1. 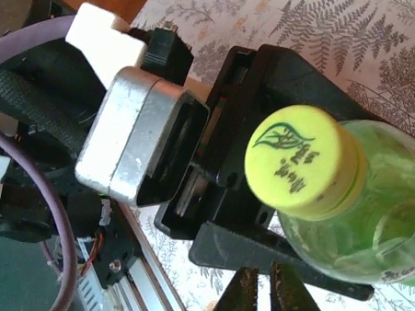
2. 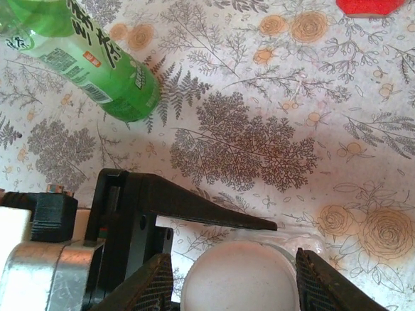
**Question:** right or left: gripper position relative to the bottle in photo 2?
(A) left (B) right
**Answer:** B

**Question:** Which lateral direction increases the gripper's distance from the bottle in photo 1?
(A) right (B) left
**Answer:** B

